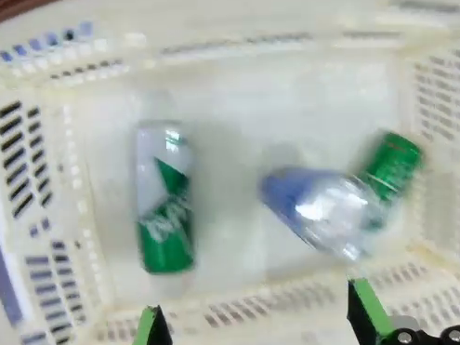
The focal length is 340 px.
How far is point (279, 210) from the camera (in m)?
0.257
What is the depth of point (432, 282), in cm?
27.8
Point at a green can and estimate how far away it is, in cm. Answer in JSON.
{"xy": [388, 170], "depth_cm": 29.4}
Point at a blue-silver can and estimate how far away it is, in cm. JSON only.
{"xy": [327, 206], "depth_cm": 20.4}
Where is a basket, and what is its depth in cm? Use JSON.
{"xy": [302, 62], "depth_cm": 31.1}
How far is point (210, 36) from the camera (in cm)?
22.3
